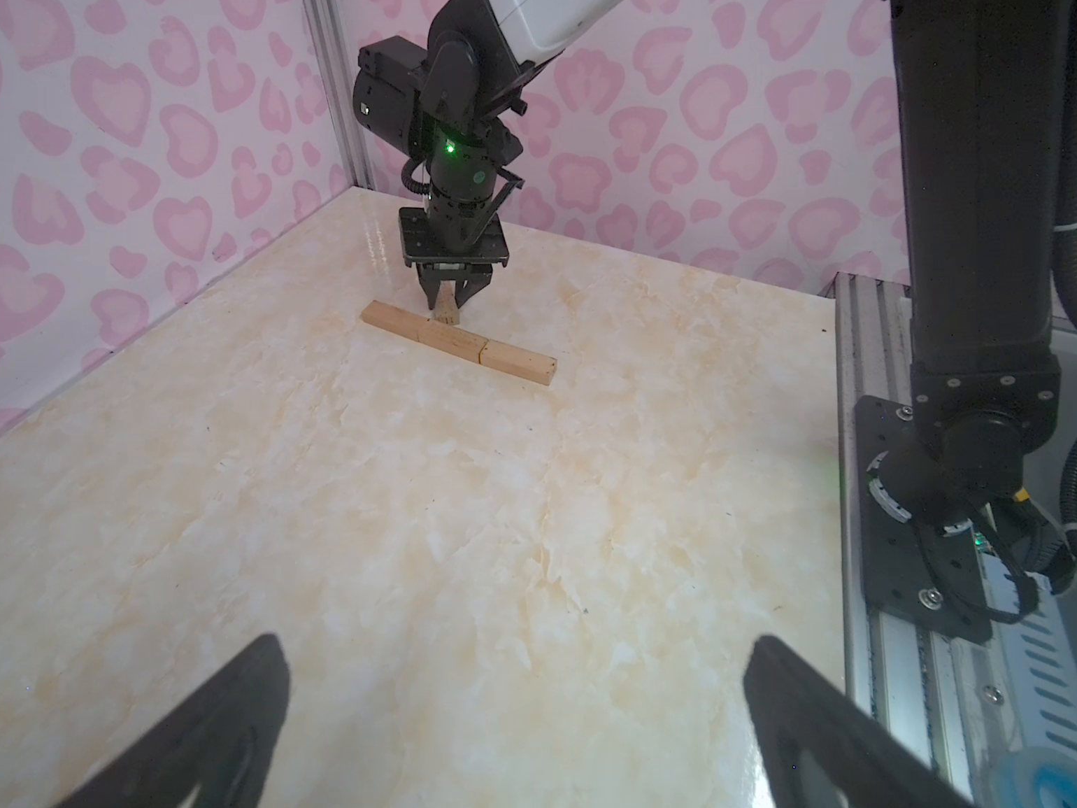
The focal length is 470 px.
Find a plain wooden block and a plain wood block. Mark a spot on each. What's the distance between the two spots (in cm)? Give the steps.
Plain wooden block: pixel (532, 366), depth ≈ 46.8 cm
Plain wood block: pixel (443, 337), depth ≈ 49.8 cm
Difference across the image ≈ 9.8 cm
Depth difference = 49.8 - 46.8 = 3.0 cm
Total distance = sqrt(difference across the image^2 + depth difference^2) = sqrt(9.8^2 + 3.0^2) = 10.2 cm
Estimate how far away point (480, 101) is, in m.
0.322
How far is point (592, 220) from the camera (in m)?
0.686
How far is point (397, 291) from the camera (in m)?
0.574
